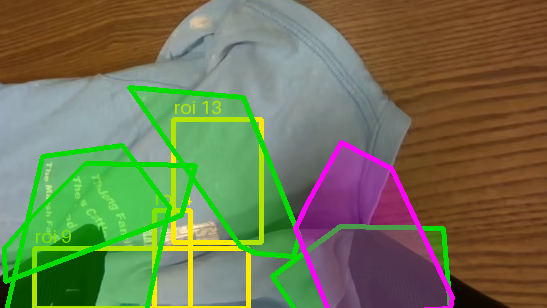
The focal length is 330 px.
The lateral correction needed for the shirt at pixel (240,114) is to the right.
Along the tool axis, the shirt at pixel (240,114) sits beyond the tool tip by 0.183 meters.
